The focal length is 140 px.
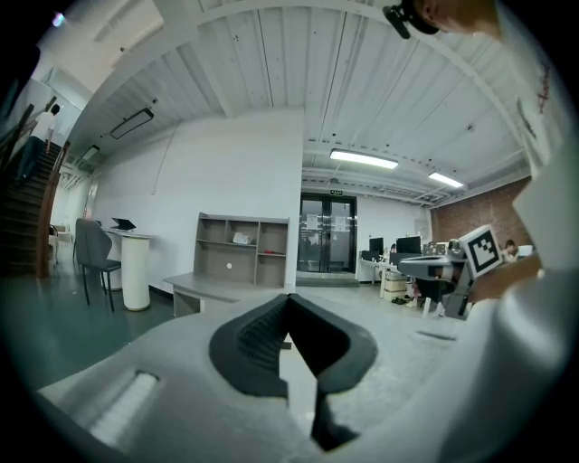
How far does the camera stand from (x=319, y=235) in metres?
3.955

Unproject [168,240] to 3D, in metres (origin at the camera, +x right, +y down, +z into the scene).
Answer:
(-1.416, 0.112, 1.282)

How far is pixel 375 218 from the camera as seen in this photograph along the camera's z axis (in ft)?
12.894

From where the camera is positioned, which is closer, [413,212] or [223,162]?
[223,162]

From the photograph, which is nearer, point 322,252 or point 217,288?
point 217,288

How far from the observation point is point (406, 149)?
1.868m

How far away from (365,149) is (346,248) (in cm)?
272.3

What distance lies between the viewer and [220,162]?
1373 mm

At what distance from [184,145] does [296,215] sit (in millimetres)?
1848

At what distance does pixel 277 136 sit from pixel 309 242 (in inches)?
118.57

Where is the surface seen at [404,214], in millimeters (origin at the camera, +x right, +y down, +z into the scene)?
(4004, -551, 3939)

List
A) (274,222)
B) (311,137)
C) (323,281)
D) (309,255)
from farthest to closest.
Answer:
(309,255) → (323,281) → (311,137) → (274,222)

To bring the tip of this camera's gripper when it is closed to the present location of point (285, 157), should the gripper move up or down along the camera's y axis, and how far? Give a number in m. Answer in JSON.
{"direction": "up", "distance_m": 0.838}

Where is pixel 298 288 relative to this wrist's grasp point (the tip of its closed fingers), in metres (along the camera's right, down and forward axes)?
(0.193, 1.418, 3.211)

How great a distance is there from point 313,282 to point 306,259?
704mm

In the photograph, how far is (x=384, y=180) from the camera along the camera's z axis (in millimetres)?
2867

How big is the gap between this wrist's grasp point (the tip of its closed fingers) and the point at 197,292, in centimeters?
101.2

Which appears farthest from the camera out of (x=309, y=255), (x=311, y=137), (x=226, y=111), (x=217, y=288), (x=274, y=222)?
(x=309, y=255)

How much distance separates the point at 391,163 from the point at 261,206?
2.170 meters

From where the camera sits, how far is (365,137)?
6.169 ft

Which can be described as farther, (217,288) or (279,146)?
(279,146)

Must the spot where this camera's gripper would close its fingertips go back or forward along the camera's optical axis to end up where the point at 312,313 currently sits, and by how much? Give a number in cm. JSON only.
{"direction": "back", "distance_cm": 3.3}

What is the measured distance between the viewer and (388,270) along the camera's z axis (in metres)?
2.537

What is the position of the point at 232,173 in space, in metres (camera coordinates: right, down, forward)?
(-0.621, -0.623, 1.354)

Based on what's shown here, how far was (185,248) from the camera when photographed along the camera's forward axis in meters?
1.272

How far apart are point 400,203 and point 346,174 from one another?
2.820 meters

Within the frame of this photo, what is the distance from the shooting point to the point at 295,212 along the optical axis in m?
1.300
